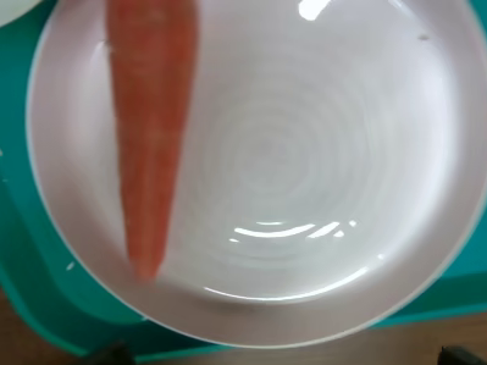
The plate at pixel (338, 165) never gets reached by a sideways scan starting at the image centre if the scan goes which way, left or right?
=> left
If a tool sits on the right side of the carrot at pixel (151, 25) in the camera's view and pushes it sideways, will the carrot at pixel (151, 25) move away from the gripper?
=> yes
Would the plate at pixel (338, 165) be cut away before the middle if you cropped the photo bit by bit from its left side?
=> no
